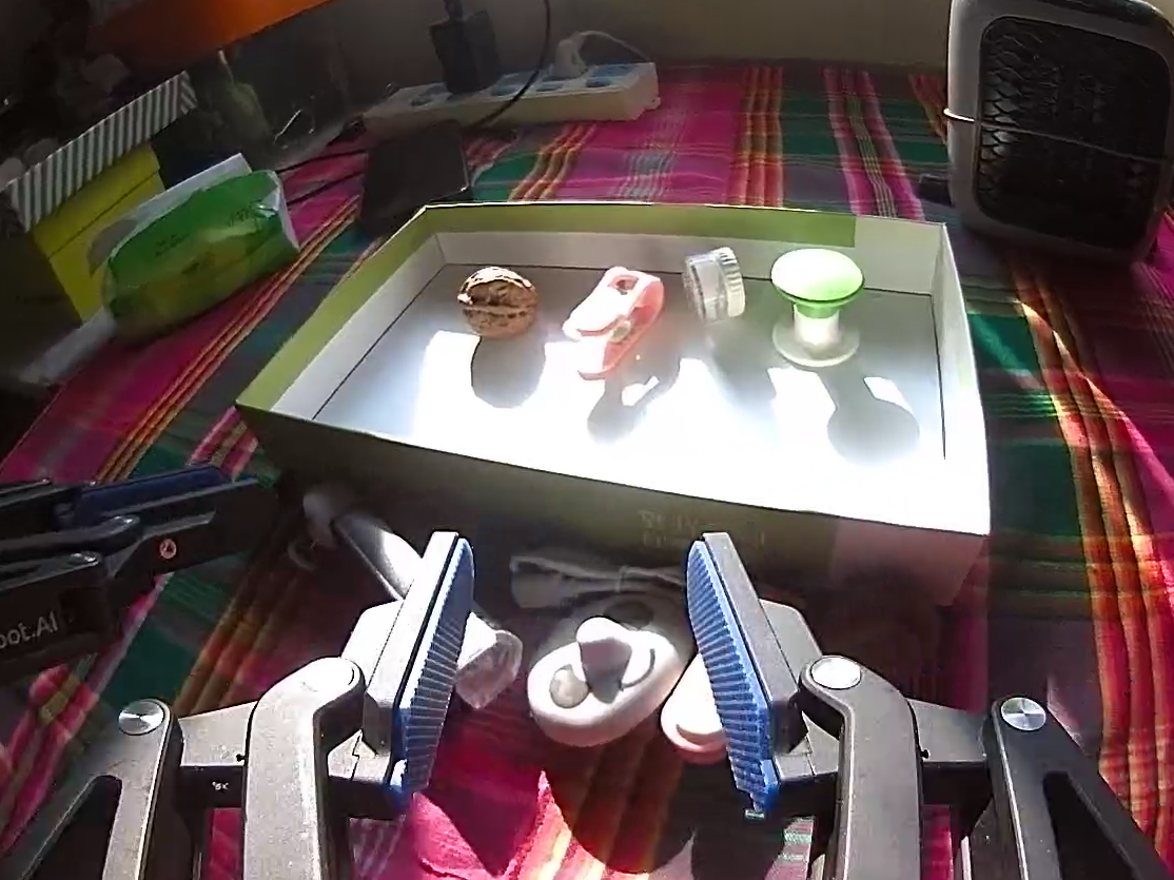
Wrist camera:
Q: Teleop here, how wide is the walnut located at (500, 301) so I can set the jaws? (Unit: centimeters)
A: Close to 3 cm.
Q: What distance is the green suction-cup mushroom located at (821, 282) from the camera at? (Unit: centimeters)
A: It's roughly 21 cm from the lens.
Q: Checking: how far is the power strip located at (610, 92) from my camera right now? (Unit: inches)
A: Its depth is about 17 in.
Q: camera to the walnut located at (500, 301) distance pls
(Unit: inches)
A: Around 10 in.
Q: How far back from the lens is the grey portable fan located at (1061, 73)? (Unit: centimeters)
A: Roughly 19 cm.
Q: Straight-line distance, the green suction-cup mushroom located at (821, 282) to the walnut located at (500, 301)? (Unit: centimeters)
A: It comes to 12 cm.
